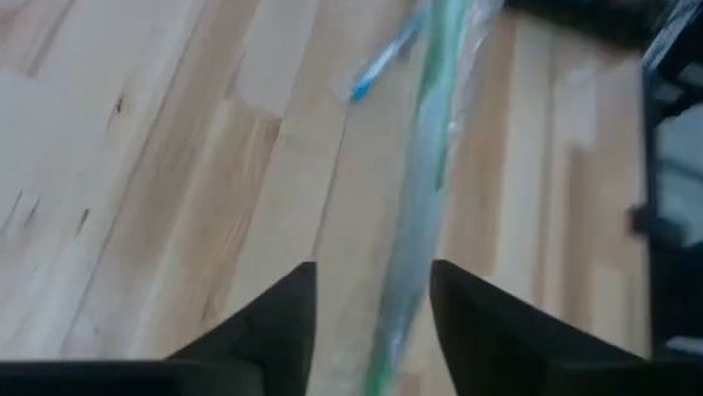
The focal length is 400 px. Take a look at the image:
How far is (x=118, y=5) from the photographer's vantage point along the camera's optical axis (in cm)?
27.6

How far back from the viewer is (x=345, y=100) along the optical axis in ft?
0.994

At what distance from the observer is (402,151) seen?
30.4 centimetres

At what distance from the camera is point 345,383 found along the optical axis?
24.4 centimetres

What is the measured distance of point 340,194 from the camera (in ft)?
0.918

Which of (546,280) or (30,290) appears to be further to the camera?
(546,280)

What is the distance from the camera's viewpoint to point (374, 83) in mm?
314

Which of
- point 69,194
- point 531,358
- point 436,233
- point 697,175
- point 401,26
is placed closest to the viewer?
point 531,358

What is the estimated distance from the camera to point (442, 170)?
30.8 cm

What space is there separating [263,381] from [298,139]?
239 millimetres

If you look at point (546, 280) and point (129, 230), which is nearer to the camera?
point (129, 230)

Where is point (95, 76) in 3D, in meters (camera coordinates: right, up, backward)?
(-0.167, 0.080, -0.257)

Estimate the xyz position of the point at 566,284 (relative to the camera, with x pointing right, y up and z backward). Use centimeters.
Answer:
(16.5, -6.6, -30.9)

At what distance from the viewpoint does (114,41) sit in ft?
0.877

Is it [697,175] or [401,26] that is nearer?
[401,26]

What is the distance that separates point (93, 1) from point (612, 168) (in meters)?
0.430

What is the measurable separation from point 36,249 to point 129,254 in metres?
0.049

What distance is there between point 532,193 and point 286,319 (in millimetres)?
301

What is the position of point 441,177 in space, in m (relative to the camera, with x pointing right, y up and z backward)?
(0.068, 0.015, -0.306)

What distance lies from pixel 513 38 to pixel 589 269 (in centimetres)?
21.2

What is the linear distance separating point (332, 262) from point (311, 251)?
16 mm

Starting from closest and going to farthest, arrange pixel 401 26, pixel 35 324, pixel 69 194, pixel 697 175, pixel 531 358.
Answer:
pixel 531 358 → pixel 35 324 → pixel 69 194 → pixel 401 26 → pixel 697 175

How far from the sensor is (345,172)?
286 mm
